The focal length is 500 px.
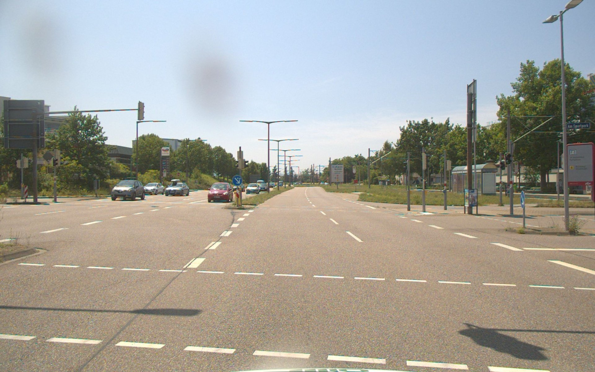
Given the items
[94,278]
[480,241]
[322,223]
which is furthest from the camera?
[322,223]

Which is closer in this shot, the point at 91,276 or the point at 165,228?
the point at 91,276

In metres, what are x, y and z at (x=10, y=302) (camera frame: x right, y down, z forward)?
(-3.76, 1.46, 6.44)

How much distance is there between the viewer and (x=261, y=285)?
757 centimetres

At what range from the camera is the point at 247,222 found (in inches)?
786

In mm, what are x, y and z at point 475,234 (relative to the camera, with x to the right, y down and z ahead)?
(5490, 1561, 15849)

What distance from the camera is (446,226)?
18744mm

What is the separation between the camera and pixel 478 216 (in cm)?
2448

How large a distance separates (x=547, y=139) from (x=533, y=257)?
172ft

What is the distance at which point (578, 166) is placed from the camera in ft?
108

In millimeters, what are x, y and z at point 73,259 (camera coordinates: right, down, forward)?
(-4591, 1459, 10053)

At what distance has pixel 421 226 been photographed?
61.5 feet

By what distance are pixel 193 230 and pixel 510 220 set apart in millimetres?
13749

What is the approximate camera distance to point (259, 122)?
2494 inches

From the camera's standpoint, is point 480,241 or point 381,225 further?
point 381,225

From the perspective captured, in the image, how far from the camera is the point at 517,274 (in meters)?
8.77

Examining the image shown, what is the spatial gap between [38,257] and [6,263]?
0.79m

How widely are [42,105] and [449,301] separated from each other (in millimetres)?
33980

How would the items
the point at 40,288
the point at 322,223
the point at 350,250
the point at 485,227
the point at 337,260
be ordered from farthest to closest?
the point at 322,223 → the point at 485,227 → the point at 350,250 → the point at 337,260 → the point at 40,288

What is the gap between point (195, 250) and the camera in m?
11.4

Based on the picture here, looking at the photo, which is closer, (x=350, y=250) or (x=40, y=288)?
(x=40, y=288)

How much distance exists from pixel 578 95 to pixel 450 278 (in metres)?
60.2

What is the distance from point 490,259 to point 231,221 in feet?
37.8
